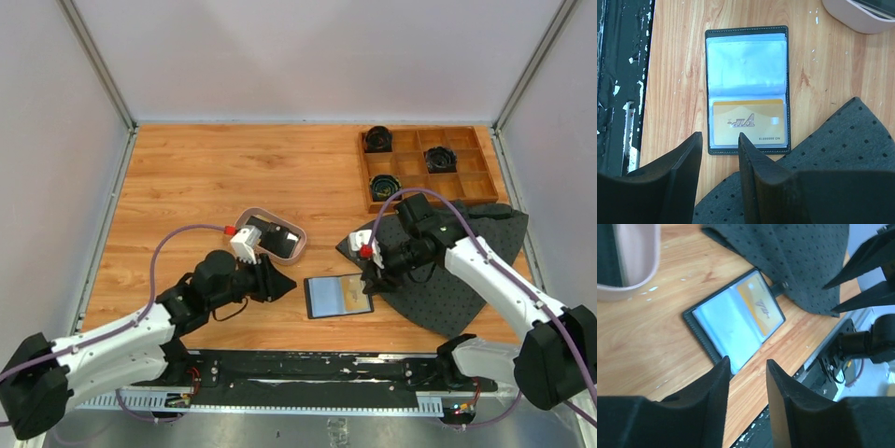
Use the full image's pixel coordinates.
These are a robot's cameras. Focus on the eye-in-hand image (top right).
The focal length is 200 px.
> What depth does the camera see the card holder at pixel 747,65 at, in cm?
The card holder at pixel 747,65 sits about 24.6 centimetres away.
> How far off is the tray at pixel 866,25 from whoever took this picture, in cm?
It's roughly 23.2 centimetres from the lens.
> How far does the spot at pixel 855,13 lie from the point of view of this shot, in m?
0.223 metres from the camera.
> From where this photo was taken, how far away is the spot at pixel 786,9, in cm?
Roughly 25.7 centimetres.
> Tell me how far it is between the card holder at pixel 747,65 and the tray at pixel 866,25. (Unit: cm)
My estimate is 13.7 centimetres.
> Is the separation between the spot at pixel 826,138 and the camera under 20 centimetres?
No.
